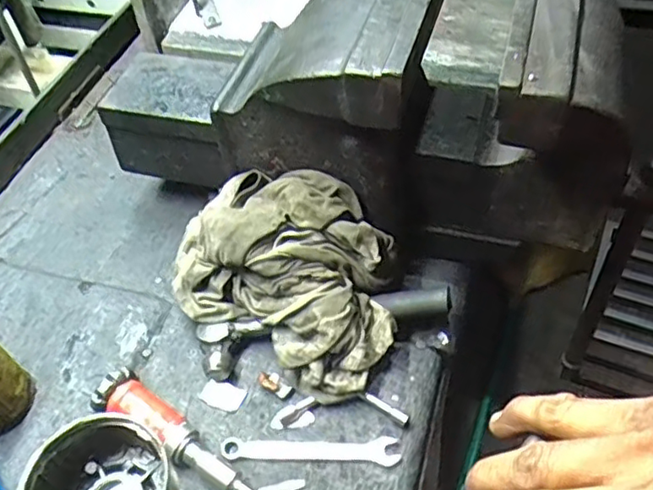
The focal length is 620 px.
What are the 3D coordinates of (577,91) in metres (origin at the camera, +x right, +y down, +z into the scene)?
(0.175, -0.107, 0.431)

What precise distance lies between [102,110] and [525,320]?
4.163ft

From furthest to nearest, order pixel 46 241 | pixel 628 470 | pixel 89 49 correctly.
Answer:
1. pixel 89 49
2. pixel 46 241
3. pixel 628 470

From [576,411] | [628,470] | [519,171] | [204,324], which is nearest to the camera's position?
[628,470]

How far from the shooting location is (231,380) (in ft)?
1.98

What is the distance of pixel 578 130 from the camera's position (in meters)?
0.44

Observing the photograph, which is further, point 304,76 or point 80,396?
point 80,396

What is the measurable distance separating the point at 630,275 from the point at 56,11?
1.45 meters

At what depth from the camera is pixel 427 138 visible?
0.57 metres

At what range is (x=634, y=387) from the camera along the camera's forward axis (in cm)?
146.2

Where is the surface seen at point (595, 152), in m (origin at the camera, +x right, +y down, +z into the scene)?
(0.209, -0.072, 0.478)

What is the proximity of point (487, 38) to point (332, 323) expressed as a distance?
1.857 feet

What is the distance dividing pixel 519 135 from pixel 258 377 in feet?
1.07

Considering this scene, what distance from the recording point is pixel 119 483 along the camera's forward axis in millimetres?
378

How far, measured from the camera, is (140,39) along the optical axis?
948 mm

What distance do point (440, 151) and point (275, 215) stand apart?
16.4 centimetres

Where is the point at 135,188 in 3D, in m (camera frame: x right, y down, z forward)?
(-0.244, -0.072, 0.790)

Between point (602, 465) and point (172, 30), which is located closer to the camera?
point (602, 465)

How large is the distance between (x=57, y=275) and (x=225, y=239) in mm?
264

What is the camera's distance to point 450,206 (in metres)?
0.61

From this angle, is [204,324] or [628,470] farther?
[204,324]

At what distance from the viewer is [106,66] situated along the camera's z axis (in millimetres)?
935

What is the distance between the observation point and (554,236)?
60.2 cm
